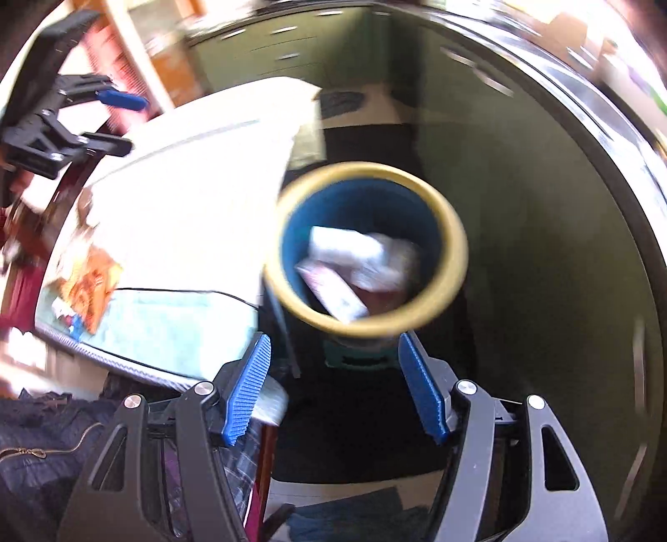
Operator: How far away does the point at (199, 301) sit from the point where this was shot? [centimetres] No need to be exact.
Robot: Roughly 22 cm.
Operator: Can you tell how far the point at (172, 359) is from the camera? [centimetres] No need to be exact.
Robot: Looks like 20 cm.
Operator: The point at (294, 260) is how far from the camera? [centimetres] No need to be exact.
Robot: I'd estimate 36 cm.
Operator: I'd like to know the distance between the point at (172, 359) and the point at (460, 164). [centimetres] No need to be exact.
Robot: Looks like 85 cm.
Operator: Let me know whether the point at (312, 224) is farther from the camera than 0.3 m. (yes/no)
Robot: yes
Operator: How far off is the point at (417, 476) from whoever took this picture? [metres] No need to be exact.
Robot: The camera is 0.65 m from the point at (417, 476).
